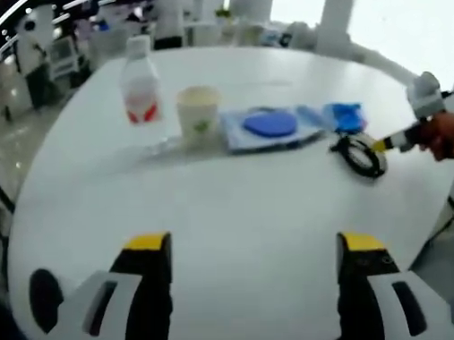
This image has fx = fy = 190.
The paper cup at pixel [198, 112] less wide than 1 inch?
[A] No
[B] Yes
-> [A]
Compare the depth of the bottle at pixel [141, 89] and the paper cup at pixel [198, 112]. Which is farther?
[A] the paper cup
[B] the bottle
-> [A]
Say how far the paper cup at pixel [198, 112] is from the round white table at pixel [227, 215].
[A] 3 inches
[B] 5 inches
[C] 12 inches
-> [B]
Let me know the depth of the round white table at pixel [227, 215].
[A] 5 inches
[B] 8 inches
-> [B]
